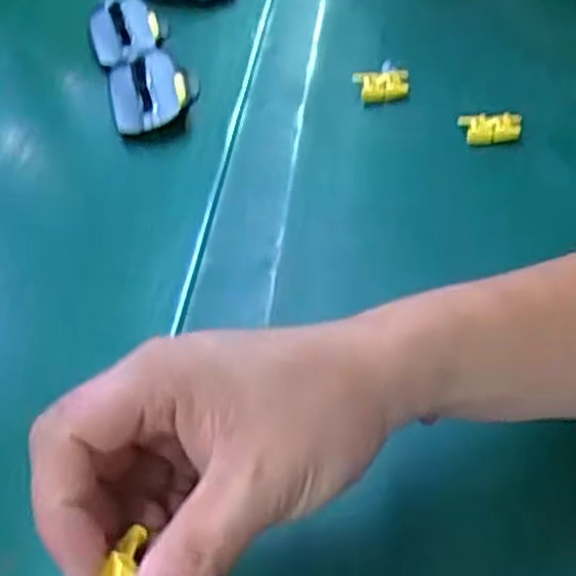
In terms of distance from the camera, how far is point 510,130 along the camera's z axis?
569 mm

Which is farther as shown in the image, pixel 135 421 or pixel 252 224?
pixel 252 224

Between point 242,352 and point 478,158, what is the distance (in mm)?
342

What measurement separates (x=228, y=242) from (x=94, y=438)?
10.52 inches

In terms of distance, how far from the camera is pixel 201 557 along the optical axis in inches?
10.13

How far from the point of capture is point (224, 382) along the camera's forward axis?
0.915 ft

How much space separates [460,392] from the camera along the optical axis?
0.324 m

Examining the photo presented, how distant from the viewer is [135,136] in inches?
24.20

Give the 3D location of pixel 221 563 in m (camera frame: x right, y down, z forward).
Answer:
(-0.021, 0.086, 0.259)

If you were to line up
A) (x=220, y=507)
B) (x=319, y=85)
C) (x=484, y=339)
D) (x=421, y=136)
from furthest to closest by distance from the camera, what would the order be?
(x=319, y=85) > (x=421, y=136) > (x=484, y=339) > (x=220, y=507)

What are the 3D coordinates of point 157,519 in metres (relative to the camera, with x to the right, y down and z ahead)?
(-0.047, 0.084, 0.298)

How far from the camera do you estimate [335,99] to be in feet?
2.021

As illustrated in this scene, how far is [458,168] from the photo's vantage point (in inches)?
22.67

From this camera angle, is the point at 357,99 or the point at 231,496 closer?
the point at 231,496

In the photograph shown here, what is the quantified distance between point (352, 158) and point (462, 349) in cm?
29.2

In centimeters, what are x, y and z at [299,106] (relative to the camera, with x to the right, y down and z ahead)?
(0.9, -14.5, 63.5)

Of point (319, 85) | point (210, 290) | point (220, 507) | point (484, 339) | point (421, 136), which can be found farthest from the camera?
point (319, 85)

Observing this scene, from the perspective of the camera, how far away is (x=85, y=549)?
0.259m

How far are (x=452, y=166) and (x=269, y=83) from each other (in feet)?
0.538

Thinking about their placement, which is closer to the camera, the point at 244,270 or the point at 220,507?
the point at 220,507

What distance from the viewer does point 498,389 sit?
1.072 feet

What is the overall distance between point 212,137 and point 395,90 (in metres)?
0.161

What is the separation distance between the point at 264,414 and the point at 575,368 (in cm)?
13.5
